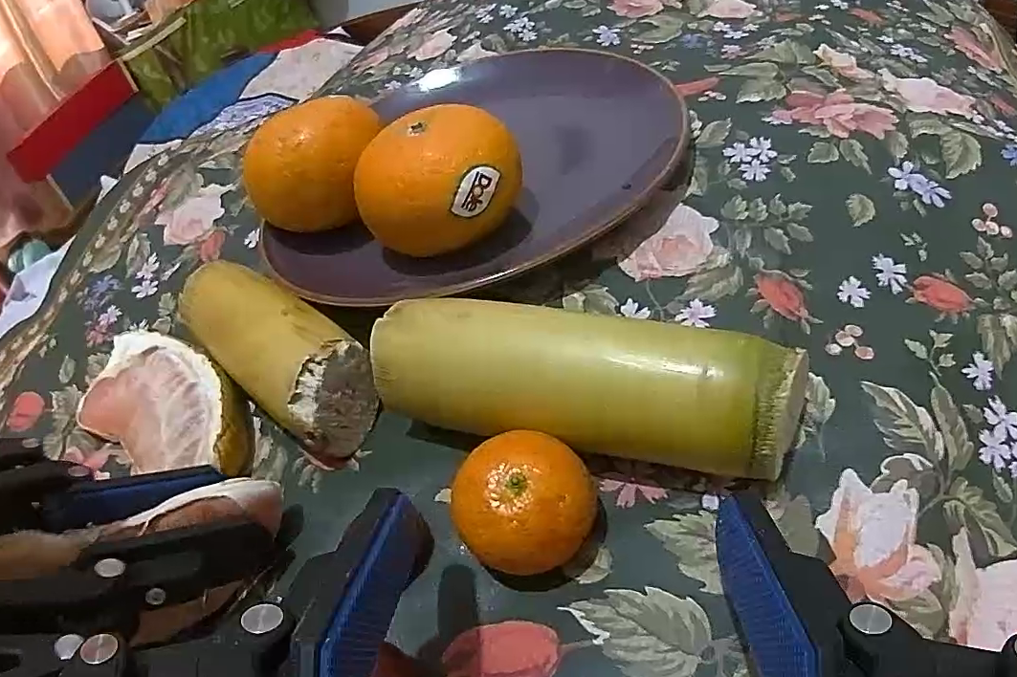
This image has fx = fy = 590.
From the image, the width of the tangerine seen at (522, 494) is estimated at 3.3 centimeters.
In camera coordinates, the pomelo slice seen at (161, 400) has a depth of 17.9 centimeters.
